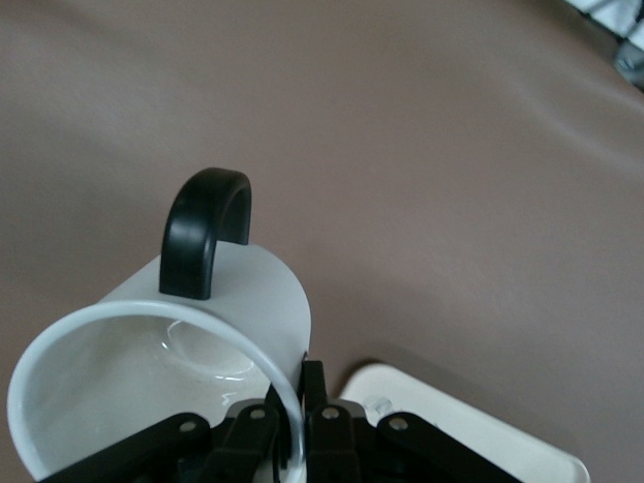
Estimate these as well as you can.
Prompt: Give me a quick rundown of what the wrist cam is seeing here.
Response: The black gripper fingers are at the bottom of the frame, with one inside the rim of a white mug with a black handle and the other outside it. To the right, partly behind the gripper, is a flat white item with rounded corners. The rest is mostly a plain brownish surface, with a bit of something metallic and wire-like in the top right corner.

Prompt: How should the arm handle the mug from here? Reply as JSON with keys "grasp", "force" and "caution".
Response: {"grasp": "pinch the wall at the rim, one finger inside and one outside", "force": "gentle but firm", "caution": "lift slowly and keep clear of the flat white item beside it"}

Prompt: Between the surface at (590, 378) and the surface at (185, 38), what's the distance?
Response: Somewhere around 56.0 centimetres.

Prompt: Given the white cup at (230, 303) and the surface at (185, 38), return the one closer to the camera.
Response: The closer one is the white cup at (230, 303).

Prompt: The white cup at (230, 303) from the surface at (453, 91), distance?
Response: Straight line: 36.6 centimetres.

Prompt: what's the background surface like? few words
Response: Plain, smooth, brownish surface

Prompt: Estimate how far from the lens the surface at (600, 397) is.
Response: 44.9 centimetres.

